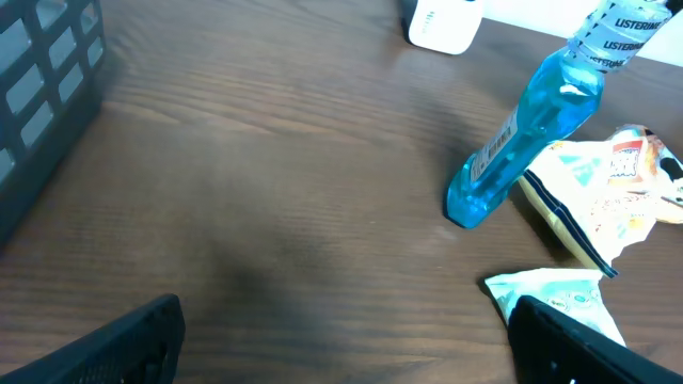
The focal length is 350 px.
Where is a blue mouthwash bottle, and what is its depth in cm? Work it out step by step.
Position in the image: (558, 105)
Opposite edges: (527, 86), (578, 126)
Size in pixels = sqrt((578 - 527)**2 + (126 - 86)**2) = 65 px
Real size ~ 3.7 cm
Distance from the camera = focal length * real size / size in pixels = 350 * 3.7 / 65 = 19.9 cm
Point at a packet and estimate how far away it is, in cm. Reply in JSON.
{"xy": [566, 288], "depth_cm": 22.8}
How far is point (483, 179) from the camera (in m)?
0.248
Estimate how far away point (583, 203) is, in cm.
25.8
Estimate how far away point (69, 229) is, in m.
0.195
